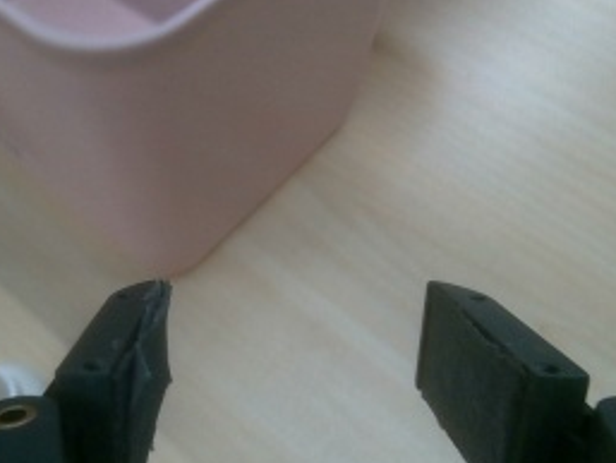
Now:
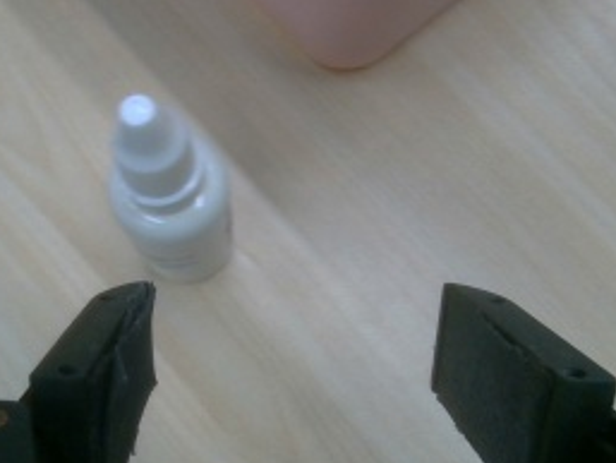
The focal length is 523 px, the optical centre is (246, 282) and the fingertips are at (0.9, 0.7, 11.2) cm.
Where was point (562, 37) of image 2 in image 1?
[346, 226]
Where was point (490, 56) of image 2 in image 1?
[293, 249]
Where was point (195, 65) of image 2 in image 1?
[51, 287]
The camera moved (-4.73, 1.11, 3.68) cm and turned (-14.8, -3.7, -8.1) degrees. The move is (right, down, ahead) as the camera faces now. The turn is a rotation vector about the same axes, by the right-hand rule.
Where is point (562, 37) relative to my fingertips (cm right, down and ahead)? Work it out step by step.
In image 1: (346, 226)
Lens distortion: small
With the camera's turn undone = (346, 226) rotated by (14.8, 3.7, 8.1) degrees = (406, 99)
Parallax in x = 406 − 562 = -156 px
Pixels from centre = 406 − 246 = 160 px
Depth = (focal length × move right − pixels from centre × move ahead) ÷ parallax = (523 × (-4.73) − 160 × 3.68) ÷ (-156) = (-2473.79 − 588.8) ÷ (-156) = -3062.59 ÷ (-156) = 19.6 cm
Right of the camera ≈ 12.0 cm
Down from the camera ≈ -9.3 cm
Offset = (right, down, depth) − fingertips = (12.0, -9.3, 19.6) − (0.9, 0.7, 11.2) = (11.1, -10.0, 8.4) cm
Between the fingers? no
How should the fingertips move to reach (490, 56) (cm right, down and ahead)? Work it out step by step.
In image 1: (293, 249)
Lens distortion: small
With the camera's turn undone = (293, 249) rotated by (14.8, 3.7, 8.1) degrees = (345, 118)
Parallax in x = 345 − 490 = -145 px
Pixels from centre = 345 − 246 = 99 px
Depth = (focal length × move right − pixels from centre × move ahead) ÷ parallax = (523 × (-4.73) − 99 × 3.68) ÷ (-145) = (-2473.79 − 364.32) ÷ (-145) = -2838.11 ÷ (-145) = 19.6 cm
Right of the camera = (x − centre x) × depth ÷ focal length = (490 − 246) × 19.6 ÷ 523 = 9.1 cm
Down from the camera = (y − centre y) × depth ÷ focal length = (56 − 282) × 19.6 ÷ 523 = -8.5 cm
Offset = (right, down, depth) − fingertips = (9.1, -8.5, 19.6) − (0.9, 0.7, 11.2) = (8.2, -9.2, 8.4) cm
Between the fingers? no
